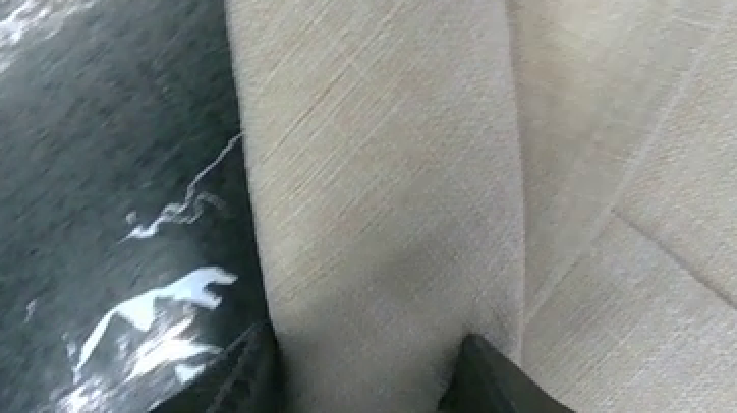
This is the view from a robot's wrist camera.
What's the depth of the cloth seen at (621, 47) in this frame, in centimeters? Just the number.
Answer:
13.9
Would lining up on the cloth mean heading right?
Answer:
Yep
